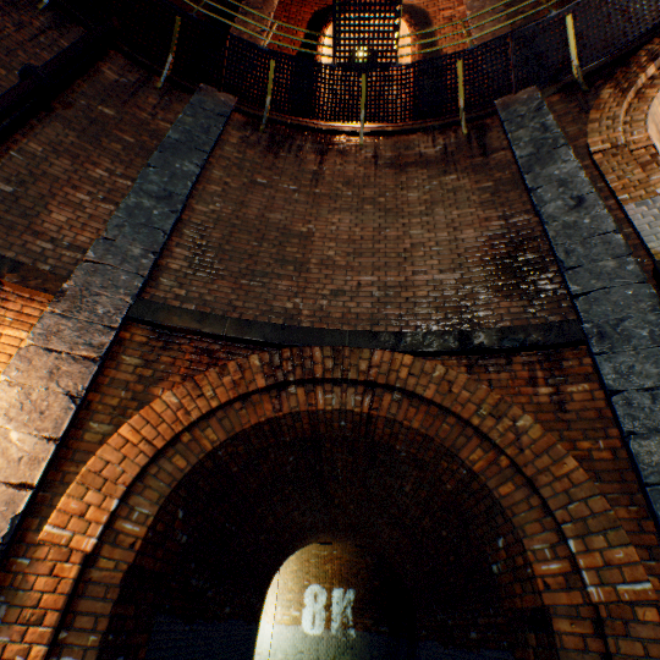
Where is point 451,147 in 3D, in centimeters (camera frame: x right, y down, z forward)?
(213, -322, 677)

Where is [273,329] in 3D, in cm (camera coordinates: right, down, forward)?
(-66, -2, 452)

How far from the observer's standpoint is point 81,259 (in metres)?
4.49

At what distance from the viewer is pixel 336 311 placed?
4.87 m

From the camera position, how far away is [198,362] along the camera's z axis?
14.0ft

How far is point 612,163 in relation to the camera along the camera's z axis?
501 centimetres

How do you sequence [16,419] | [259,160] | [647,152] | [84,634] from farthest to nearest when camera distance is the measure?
1. [259,160]
2. [647,152]
3. [16,419]
4. [84,634]

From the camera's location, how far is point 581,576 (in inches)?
115

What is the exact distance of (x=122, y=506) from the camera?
3360 mm

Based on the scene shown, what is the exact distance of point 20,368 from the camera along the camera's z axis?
3506 mm

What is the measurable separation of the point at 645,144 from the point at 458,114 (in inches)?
123

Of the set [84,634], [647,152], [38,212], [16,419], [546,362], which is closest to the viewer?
[84,634]

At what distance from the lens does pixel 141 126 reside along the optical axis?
6046 mm

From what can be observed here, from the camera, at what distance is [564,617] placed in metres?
2.91

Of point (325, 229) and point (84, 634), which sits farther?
point (325, 229)

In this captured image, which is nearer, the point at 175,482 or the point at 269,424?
the point at 175,482

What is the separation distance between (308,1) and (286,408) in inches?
386

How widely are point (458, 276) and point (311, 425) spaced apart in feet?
8.60

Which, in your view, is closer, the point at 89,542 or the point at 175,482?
the point at 89,542

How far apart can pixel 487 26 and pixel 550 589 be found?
383 inches

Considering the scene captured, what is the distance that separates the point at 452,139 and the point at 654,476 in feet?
19.5

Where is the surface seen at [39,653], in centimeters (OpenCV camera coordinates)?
(-195, 216, 269)

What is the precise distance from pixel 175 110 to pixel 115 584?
683cm
